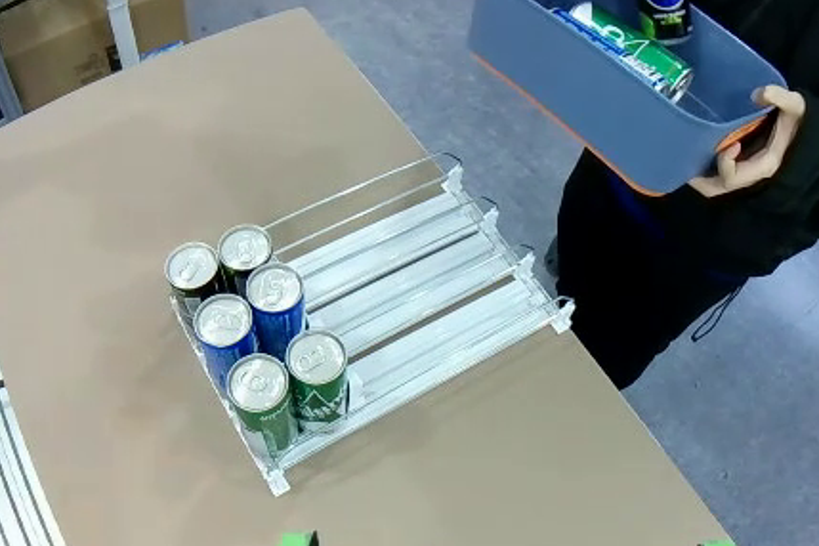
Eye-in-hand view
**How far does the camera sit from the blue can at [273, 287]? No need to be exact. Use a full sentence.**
The distance between the lens and the blue can at [273, 287] is 23in.

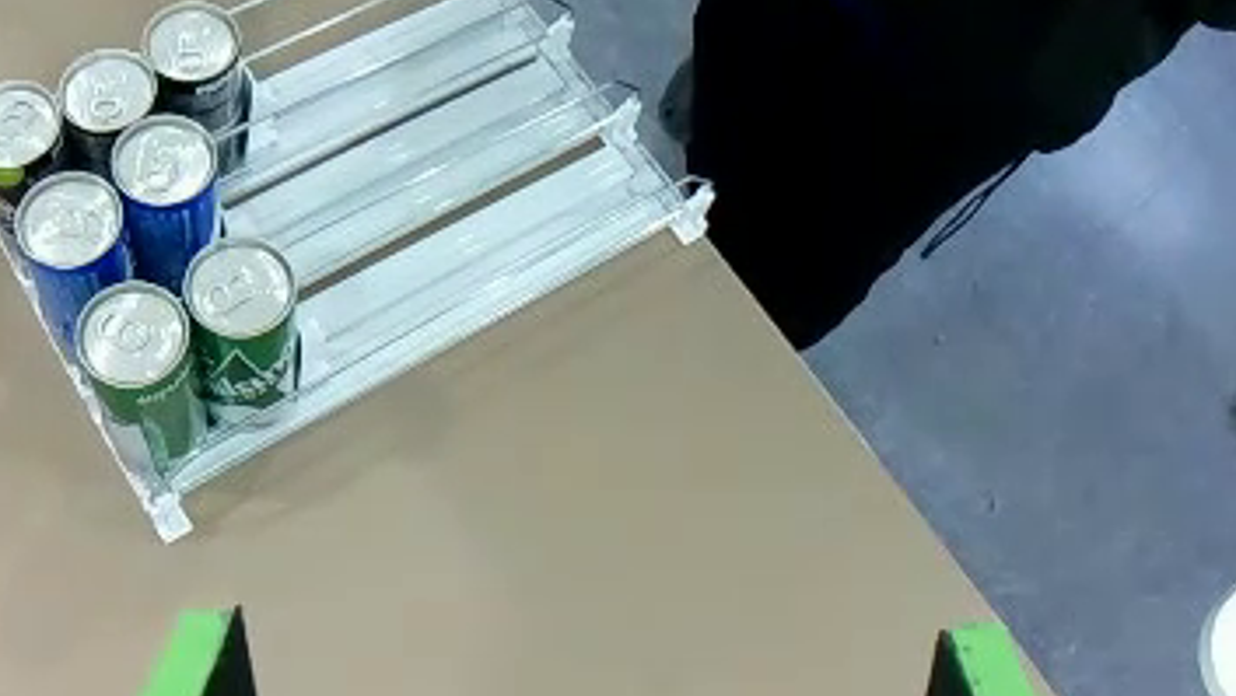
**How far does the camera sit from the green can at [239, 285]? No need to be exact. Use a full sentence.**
The distance between the lens and the green can at [239, 285] is 22in.

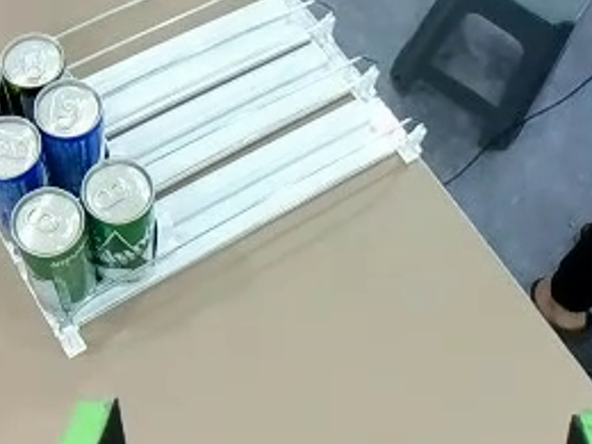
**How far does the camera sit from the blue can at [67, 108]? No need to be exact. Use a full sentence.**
The distance between the lens and the blue can at [67, 108] is 23in.

